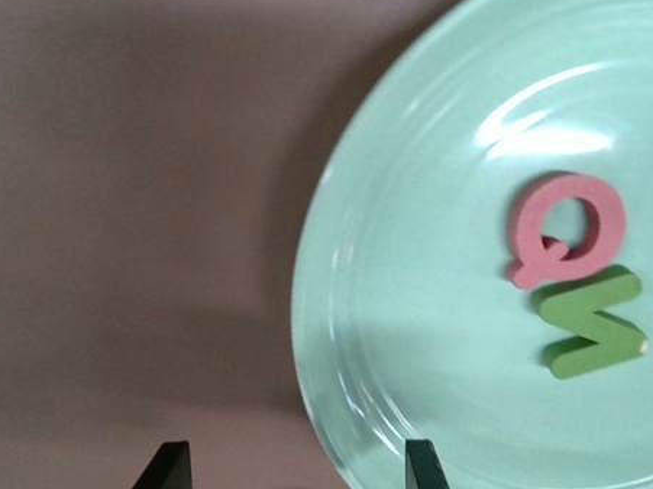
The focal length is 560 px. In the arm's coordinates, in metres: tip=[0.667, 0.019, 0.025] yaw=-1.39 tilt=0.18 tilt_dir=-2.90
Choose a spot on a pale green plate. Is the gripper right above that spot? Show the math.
Pale green plate: at (446, 389)
Going straight down, the gripper lands at: (299, 416)
Error right in the image ~ 0.048 m
Error up in the image ~ 0.012 m
Image right, in the arm's axes = (cos(yaw), sin(yaw)) = (cos(-1.39), sin(-1.39)) = (0.180, -0.984)
Image up, in the arm's axes = (-sin(yaw), cos(yaw)) = (0.984, 0.180)
Move = error right * image right + error up * image up = 0.048 * (0.180, -0.984) + 0.012 * (0.984, 0.180) = (0.020, -0.045) m
New position = tip + move = (0.667, 0.019) + (0.020, -0.045) = (0.687, -0.026) m
Distance to move = sqrt(0.020**2 + (-0.045)**2) = 0.049 m
Lined up (within 0.02 m)? 0.049 >= 0.02, so no
